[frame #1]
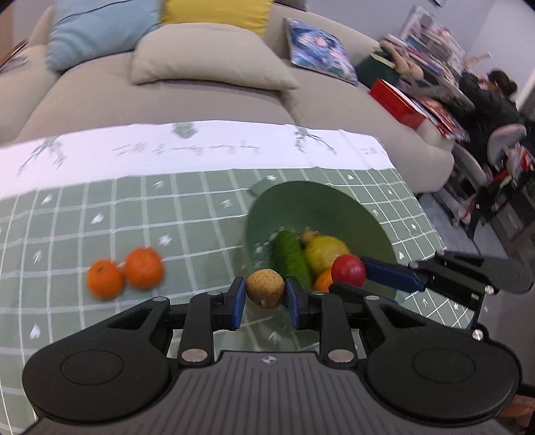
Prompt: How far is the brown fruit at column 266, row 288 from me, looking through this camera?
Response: 14.2cm

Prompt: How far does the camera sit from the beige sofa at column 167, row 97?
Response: 48.0cm

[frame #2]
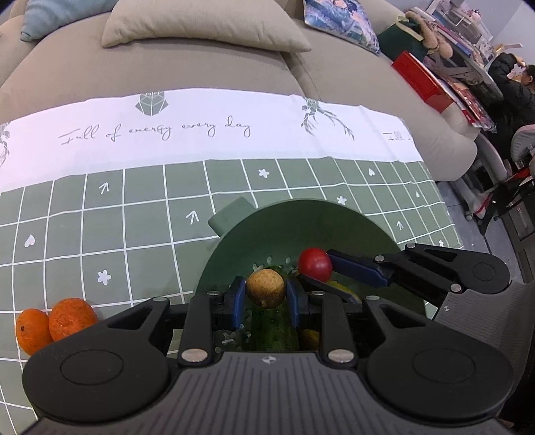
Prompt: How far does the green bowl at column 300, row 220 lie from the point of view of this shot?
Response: 20.5cm

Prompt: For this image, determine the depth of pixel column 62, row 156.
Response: 21.9cm

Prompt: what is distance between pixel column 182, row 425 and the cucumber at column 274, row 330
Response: 14.0cm

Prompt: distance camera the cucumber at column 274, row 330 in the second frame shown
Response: 16.9cm

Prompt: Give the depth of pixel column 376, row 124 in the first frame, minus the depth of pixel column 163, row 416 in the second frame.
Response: 71.9cm

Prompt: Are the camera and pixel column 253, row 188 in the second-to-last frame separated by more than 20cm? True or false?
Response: true

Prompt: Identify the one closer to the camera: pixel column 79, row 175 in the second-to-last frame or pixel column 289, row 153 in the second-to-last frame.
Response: pixel column 79, row 175 in the second-to-last frame

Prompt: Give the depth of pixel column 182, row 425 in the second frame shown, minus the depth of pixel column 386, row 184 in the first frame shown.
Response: -49.7cm

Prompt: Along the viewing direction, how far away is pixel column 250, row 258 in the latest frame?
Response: 20.7cm

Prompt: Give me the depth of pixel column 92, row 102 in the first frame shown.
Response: 41.1cm

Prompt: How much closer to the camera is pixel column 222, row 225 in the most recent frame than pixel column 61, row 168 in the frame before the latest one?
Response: 13.8cm

